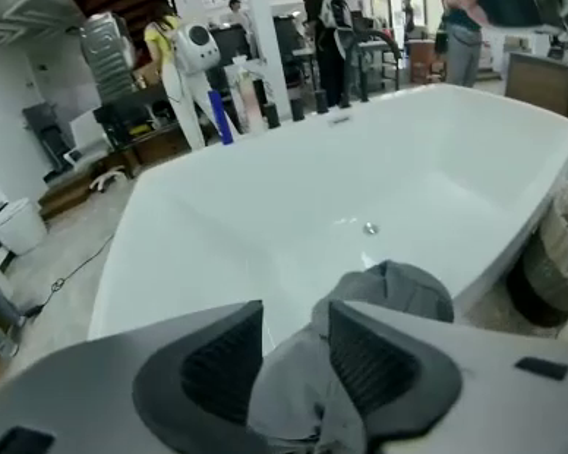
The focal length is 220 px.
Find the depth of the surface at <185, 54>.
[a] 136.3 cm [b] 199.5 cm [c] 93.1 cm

a

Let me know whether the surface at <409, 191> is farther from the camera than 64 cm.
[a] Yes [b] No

a

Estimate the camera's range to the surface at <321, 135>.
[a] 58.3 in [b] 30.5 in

b

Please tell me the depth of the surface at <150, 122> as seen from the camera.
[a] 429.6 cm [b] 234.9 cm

b

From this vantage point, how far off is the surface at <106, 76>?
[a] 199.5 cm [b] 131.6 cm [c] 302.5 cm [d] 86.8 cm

a

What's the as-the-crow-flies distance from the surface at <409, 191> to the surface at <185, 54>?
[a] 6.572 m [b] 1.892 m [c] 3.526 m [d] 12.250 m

b

